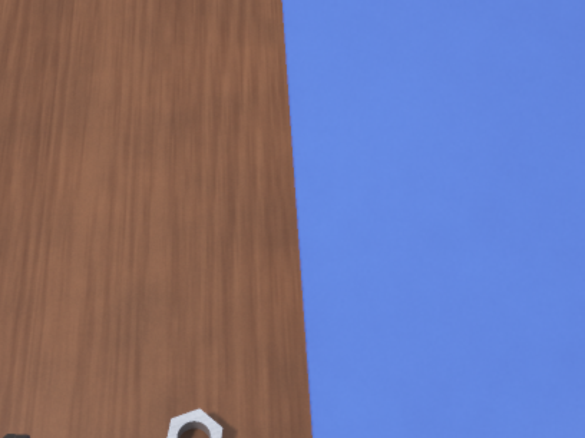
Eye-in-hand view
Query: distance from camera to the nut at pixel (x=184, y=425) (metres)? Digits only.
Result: 0.30
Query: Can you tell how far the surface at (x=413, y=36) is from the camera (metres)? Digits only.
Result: 0.41
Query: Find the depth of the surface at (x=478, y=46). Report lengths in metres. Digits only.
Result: 0.42
